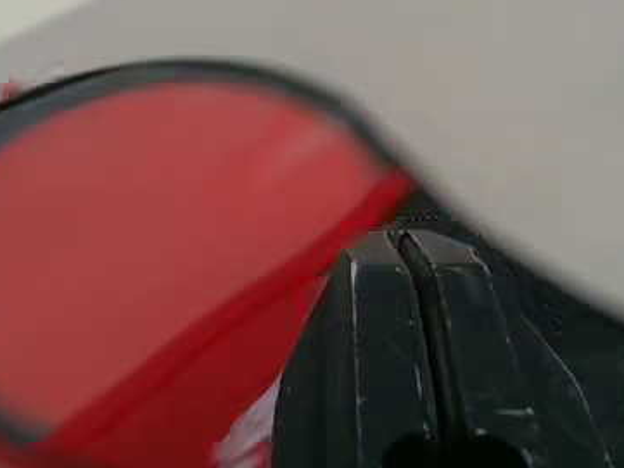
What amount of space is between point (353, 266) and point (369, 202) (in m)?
0.168

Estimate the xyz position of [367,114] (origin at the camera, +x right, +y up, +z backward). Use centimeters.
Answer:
(2.4, 5.2, -29.5)

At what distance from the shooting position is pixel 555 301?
0.691ft

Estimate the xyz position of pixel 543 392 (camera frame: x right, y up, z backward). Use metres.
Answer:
(0.022, -0.015, -0.064)

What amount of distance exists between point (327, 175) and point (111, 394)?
0.359ft

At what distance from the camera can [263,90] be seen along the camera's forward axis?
296 millimetres

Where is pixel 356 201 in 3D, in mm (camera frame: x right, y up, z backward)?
(16, 12, -246)

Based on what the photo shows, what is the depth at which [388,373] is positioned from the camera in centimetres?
6.3

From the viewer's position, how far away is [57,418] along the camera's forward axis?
0.191 metres

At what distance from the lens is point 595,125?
0.274 m

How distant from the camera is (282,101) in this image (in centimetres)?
29.1

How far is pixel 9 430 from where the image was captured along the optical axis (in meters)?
0.190

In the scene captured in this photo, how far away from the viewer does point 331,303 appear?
7.6cm

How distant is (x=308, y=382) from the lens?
67 mm
